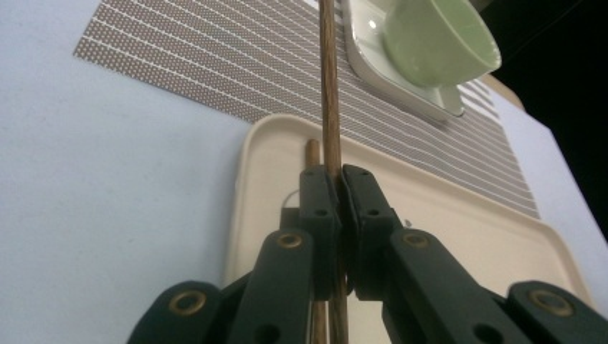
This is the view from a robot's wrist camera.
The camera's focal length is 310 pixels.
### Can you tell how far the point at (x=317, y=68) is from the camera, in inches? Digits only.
9.5

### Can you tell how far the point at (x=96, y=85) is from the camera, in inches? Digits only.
5.5

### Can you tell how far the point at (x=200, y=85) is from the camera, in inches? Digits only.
6.7

